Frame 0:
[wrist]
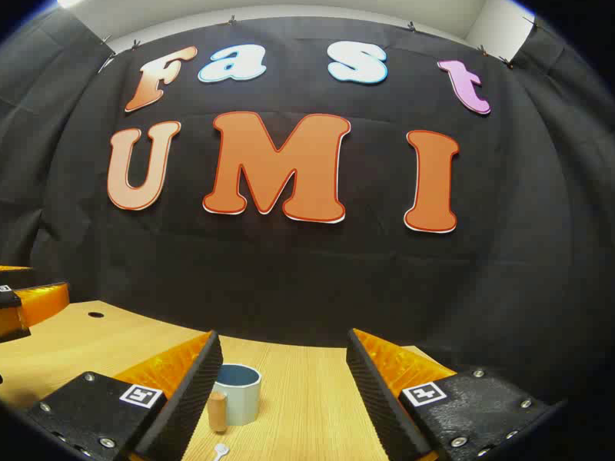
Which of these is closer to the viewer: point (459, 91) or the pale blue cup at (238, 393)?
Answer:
the pale blue cup at (238, 393)
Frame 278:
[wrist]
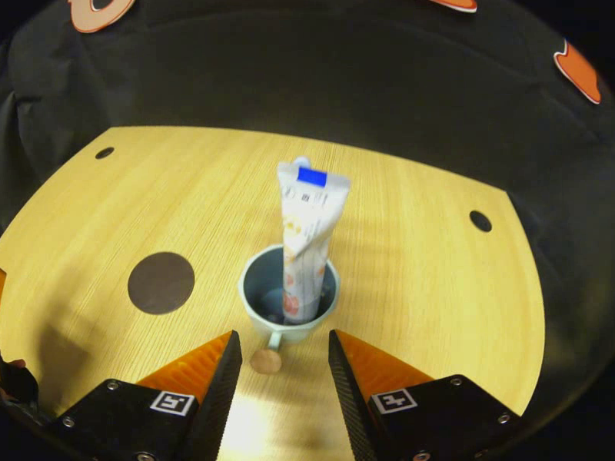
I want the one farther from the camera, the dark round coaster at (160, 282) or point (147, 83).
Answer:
point (147, 83)
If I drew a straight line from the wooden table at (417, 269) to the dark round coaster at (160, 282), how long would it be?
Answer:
32.0 centimetres
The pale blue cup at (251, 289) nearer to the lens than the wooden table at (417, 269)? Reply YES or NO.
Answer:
YES
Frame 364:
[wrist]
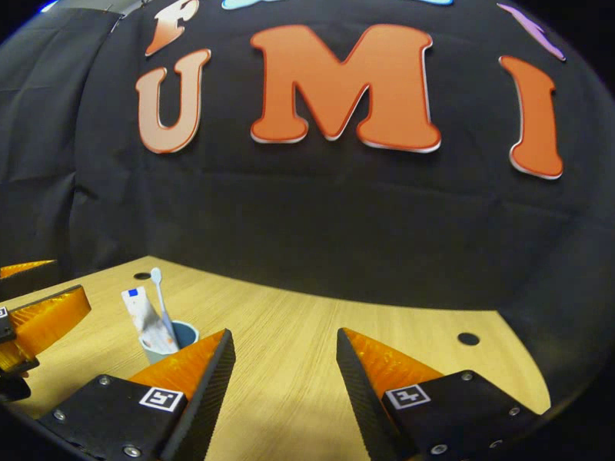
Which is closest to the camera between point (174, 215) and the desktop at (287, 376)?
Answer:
the desktop at (287, 376)
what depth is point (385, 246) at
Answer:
45.4 centimetres
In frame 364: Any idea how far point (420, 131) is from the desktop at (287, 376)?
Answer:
50.7 centimetres
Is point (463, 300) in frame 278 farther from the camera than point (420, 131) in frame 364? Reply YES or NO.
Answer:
NO
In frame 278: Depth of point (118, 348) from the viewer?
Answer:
18.7 centimetres
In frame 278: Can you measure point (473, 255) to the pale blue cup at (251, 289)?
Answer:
32.3 centimetres
